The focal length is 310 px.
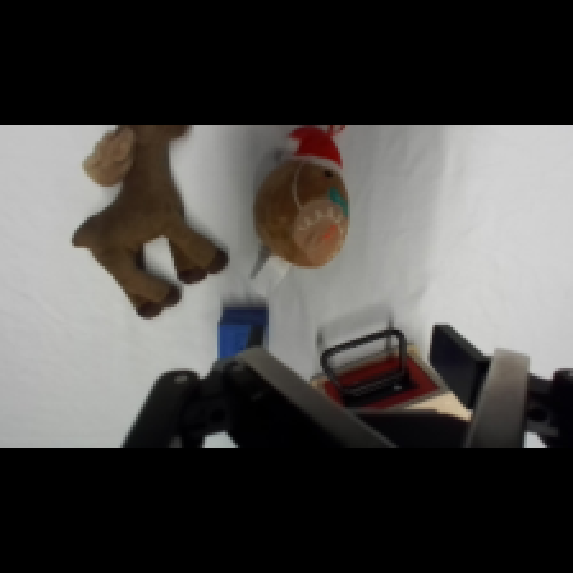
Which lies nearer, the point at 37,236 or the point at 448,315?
the point at 37,236

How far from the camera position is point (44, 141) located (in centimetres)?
32.2

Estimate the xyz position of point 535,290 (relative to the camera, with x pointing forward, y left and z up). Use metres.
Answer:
(0.420, -0.337, 0.000)

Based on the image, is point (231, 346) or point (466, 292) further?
point (466, 292)

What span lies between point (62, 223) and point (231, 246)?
0.616 ft

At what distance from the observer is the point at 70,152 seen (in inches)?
12.88

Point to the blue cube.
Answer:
(241, 328)

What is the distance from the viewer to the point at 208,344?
404 mm

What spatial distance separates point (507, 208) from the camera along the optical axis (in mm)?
384

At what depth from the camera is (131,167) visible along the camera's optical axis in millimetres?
318

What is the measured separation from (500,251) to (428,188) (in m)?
0.133

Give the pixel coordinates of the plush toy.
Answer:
[144,218]

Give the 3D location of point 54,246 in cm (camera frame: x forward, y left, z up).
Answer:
(35.3, 26.6, 5.0)

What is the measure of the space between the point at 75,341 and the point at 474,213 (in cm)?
52.2

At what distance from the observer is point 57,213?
343 mm

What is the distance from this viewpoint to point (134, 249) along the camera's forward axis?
32.8cm

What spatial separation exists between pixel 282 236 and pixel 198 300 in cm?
14.9

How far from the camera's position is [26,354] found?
15.26 inches

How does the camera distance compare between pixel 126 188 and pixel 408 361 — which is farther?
pixel 408 361
